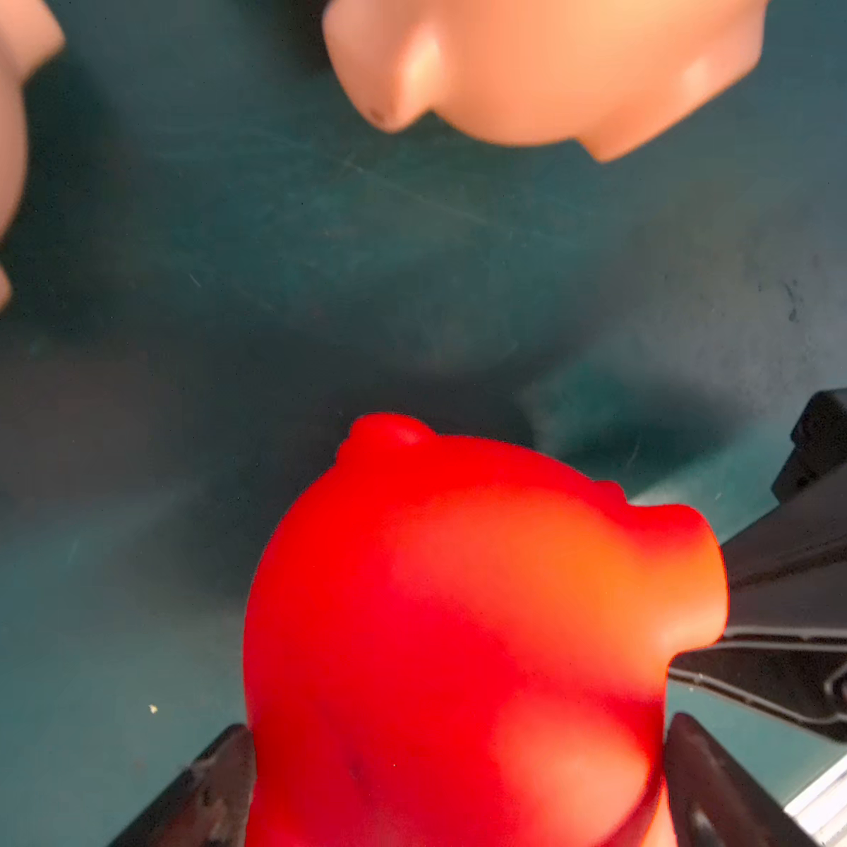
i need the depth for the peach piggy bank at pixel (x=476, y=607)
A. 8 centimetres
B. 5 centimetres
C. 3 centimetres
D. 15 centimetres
A
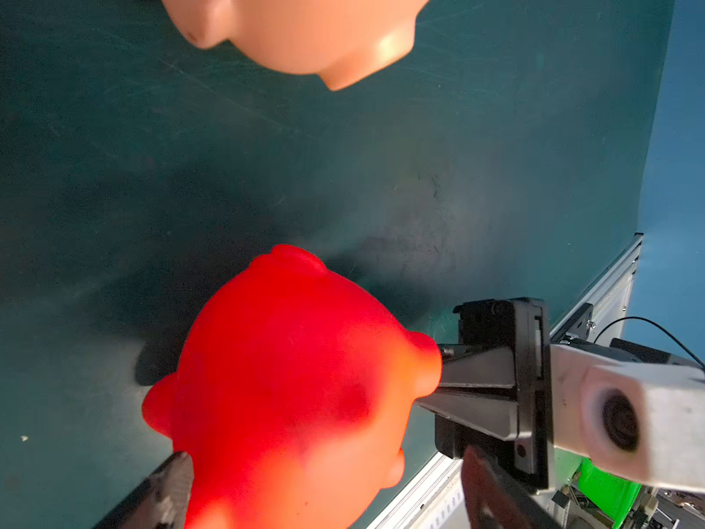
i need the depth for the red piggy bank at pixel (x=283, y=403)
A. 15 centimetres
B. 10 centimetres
B
